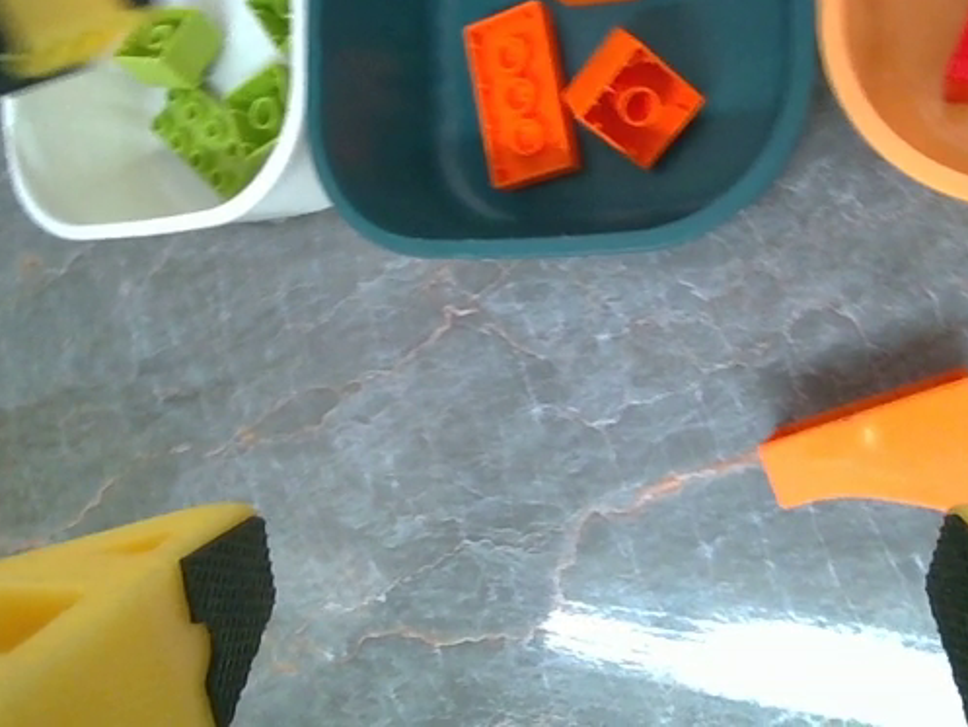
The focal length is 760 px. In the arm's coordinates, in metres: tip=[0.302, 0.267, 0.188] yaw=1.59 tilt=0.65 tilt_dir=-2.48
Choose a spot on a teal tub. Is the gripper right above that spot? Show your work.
Teal tub: pixel (374, 26)
Where the gripper would land: (813, 387)
Gap right in the image ≈ -0.149 m
Gap up in the image ≈ 0.128 m
Image right, in the arm's axes = (cos(yaw), sin(yaw)) = (cos(1.59), sin(1.59)) = (-0.019, 1.000)
Image up, in the arm's axes = (-sin(yaw), cos(yaw)) = (-1.000, -0.019)
Move = gap right * image right + gap up * image up = -0.149 * (-0.019, 1.000) + 0.128 * (-1.000, -0.019) = (-0.125, -0.151) m
Goal = tip + move = (0.302, 0.267) + (-0.125, -0.151) = (0.177, 0.116) m
Distance to move = sqrt((-0.125)^2 + (-0.151)^2) = 0.196 m
Lined up (within 0.02 m)? 0.196 >= 0.02, so no
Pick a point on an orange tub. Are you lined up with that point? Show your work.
Orange tub: pixel (883, 45)
Where the gripper would land: (813, 387)
Gap right in the image ≈ 0.024 m
Gap up in the image ≈ 0.108 m
Image right, in the arm's axes = (cos(yaw), sin(yaw)) = (cos(1.59), sin(1.59)) = (-0.019, 1.000)
Image up, in the arm's axes = (-sin(yaw), cos(yaw)) = (-1.000, -0.019)
Move = gap right * image right + gap up * image up = 0.024 * (-0.019, 1.000) + 0.108 * (-1.000, -0.019) = (-0.108, 0.022) m
Goal = tip + move = (0.302, 0.267) + (-0.108, 0.022) = (0.194, 0.289) m
Distance to move = sqrt((-0.108)^2 + 0.022^2) = 0.110 m
Lined up (within 0.02 m)? 0.110 >= 0.02, so no
